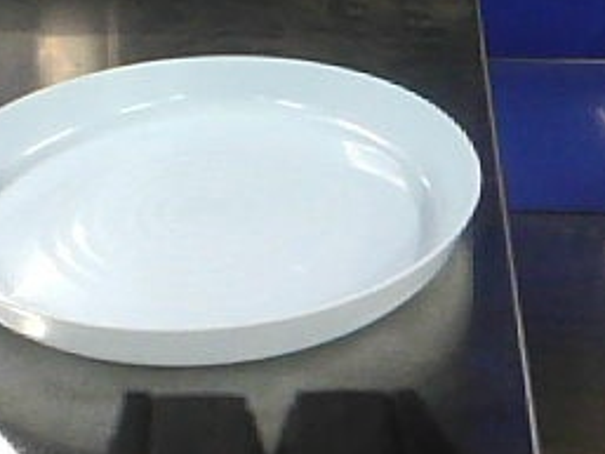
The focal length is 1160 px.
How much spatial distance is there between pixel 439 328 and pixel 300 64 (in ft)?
0.501

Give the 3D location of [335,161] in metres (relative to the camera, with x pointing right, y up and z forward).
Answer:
(0.012, 0.024, 0.423)

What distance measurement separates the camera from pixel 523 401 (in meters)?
0.314

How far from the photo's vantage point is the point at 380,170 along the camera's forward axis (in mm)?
418

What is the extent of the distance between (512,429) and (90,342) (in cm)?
11.4

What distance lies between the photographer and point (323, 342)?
0.326m

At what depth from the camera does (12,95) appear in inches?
19.06

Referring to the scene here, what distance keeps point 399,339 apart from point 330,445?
9.22 inches

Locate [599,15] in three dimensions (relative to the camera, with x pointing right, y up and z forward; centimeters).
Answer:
(34.2, 24.5, 134.2)

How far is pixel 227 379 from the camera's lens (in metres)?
0.322

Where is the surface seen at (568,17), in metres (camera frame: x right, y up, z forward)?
(0.308, 0.244, 1.345)

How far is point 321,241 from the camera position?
37.9cm

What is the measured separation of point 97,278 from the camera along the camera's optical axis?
364mm

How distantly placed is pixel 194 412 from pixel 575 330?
943mm

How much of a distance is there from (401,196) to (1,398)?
0.507 feet

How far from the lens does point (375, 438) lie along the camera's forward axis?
0.341 feet

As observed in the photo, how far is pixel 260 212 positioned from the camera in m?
0.395
